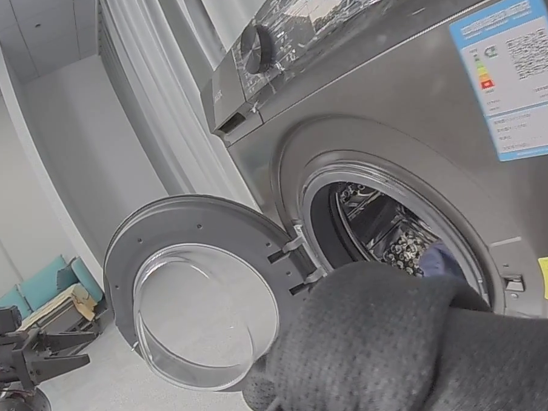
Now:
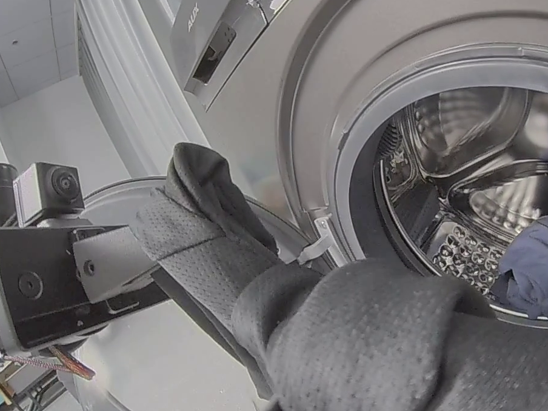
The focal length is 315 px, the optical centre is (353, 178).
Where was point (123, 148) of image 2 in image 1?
[141, 131]
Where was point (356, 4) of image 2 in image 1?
[307, 129]
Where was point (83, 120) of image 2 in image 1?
[103, 102]
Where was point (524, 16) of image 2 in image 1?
[377, 157]
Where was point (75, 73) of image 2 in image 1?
[94, 52]
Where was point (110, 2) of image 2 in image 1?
[135, 4]
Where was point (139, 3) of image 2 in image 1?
[163, 12]
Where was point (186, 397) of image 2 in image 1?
[206, 339]
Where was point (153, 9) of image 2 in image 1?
[177, 21]
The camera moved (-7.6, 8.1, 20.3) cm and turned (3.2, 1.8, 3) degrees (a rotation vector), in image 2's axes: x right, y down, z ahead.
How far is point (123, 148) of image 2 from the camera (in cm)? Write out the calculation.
Same point in image 1: (141, 131)
Lens distortion: too large to triangulate
Depth by eye ≈ 310.7 cm
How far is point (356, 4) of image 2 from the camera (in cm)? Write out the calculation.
Same point in image 1: (307, 129)
Lens distortion: too large to triangulate
Depth by eye ≈ 19.8 cm
